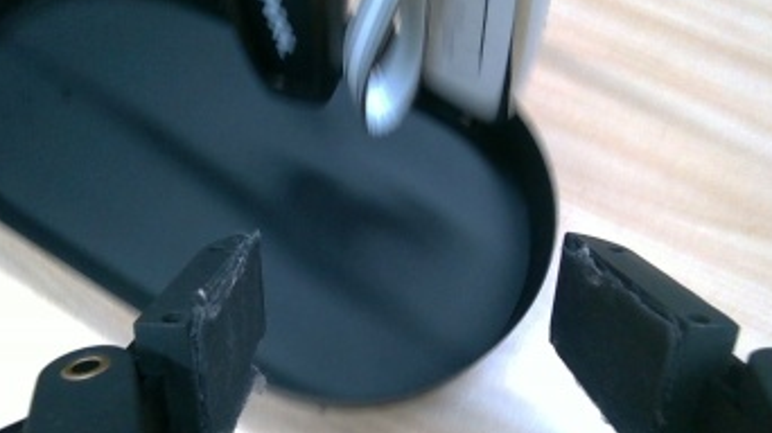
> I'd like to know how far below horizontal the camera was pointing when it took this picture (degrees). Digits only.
62
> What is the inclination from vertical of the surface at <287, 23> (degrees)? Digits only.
11
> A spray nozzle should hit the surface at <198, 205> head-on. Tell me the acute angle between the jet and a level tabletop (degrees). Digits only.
89
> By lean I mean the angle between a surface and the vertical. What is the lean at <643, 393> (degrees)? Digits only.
5
